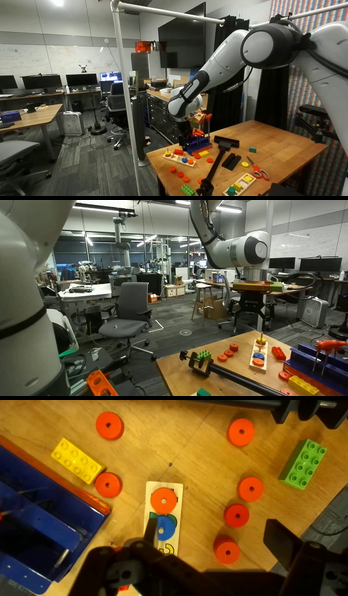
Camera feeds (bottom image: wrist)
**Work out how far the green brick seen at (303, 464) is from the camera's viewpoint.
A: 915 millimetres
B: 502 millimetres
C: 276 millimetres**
C

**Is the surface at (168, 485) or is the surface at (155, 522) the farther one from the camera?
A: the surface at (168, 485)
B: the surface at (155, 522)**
A

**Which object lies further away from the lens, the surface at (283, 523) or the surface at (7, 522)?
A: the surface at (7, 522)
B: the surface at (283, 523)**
B

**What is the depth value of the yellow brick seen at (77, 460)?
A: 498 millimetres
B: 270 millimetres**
B

